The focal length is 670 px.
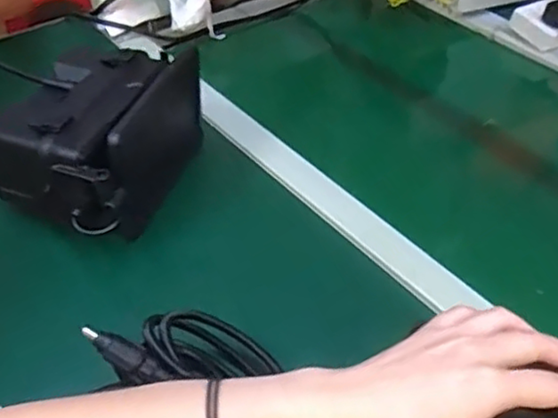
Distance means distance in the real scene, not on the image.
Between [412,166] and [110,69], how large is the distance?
1.740 feet

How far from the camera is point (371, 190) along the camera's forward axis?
1049mm

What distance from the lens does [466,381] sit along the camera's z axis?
0.344m

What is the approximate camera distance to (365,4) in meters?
1.082

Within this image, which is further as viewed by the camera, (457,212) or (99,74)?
(457,212)

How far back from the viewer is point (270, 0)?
3.414ft

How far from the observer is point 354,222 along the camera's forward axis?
0.645 m

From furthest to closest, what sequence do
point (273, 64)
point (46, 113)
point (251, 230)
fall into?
point (273, 64) → point (251, 230) → point (46, 113)

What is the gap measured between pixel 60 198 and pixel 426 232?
0.625m

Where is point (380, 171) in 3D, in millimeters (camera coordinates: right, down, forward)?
(157, -58, 1035)

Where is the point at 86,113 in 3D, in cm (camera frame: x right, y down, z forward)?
(-16.6, -8.3, 57.6)

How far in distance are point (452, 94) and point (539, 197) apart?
20.8 cm

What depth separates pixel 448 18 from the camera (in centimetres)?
96.6

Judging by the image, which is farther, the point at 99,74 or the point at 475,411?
the point at 99,74

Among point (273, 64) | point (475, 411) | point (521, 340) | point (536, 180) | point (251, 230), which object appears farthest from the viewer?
point (273, 64)

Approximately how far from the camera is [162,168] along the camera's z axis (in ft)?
2.131

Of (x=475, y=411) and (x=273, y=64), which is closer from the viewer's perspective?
(x=475, y=411)

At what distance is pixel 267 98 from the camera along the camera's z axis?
119.4cm

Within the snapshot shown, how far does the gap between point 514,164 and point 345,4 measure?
0.376m

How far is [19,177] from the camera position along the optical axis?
58.7 centimetres

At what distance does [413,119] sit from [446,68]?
0.090m

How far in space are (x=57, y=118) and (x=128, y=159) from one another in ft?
0.230

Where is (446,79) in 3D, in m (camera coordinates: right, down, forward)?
(0.250, -0.194, 1.005)
